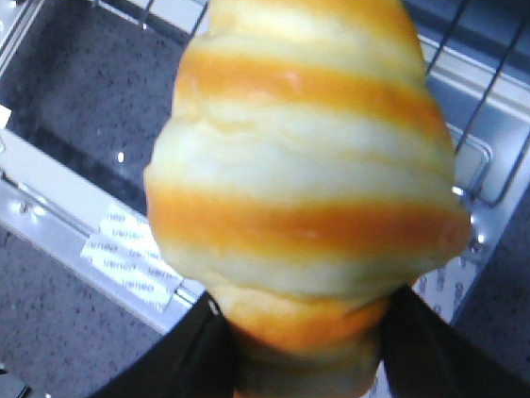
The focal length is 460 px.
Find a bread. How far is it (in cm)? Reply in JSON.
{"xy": [298, 174], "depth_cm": 7.8}
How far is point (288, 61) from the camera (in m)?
0.082
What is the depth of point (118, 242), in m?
0.225
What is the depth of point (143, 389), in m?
0.070
